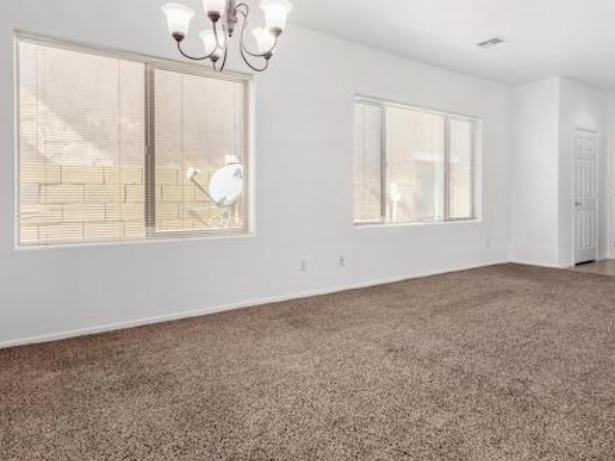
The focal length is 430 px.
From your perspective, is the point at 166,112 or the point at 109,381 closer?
the point at 109,381

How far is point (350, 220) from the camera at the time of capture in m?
4.94

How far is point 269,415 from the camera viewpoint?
2.11 m

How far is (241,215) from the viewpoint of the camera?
168 inches

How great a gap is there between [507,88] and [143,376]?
6.64m

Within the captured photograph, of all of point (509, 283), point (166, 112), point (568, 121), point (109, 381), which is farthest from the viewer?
point (568, 121)

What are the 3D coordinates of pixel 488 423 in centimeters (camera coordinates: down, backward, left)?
(87, -200, -82)

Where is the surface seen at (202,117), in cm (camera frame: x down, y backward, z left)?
(-105, -399, 97)

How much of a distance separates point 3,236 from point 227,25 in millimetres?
2141

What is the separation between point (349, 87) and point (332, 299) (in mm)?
2368

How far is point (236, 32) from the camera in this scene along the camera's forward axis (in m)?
3.97

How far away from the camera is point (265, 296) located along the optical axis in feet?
14.2

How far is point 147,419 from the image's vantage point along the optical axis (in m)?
2.08

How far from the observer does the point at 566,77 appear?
6.24 metres

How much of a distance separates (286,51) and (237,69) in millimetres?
611

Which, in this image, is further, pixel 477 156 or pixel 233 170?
pixel 477 156

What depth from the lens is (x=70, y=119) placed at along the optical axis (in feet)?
11.0

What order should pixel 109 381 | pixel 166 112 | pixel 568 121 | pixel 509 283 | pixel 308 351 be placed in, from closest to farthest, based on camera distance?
1. pixel 109 381
2. pixel 308 351
3. pixel 166 112
4. pixel 509 283
5. pixel 568 121

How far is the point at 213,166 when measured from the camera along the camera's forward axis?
4.06 metres

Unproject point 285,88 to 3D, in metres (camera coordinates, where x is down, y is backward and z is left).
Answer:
(-1.44, -4.34, 0.23)

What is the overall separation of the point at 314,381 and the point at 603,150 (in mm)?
7047

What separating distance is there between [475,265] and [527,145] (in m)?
2.05
